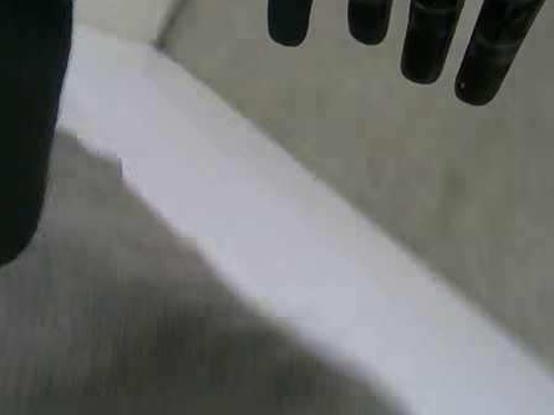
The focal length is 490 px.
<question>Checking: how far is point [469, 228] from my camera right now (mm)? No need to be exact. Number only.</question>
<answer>623</answer>
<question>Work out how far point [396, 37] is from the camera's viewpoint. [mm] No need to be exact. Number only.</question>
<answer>670</answer>
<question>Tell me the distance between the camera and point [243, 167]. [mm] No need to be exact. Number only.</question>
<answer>588</answer>
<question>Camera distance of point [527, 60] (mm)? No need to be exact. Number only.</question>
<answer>581</answer>
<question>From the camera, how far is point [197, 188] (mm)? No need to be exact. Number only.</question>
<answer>462</answer>
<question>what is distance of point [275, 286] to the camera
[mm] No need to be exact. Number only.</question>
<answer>375</answer>
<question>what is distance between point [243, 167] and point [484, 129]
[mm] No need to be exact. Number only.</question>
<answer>303</answer>
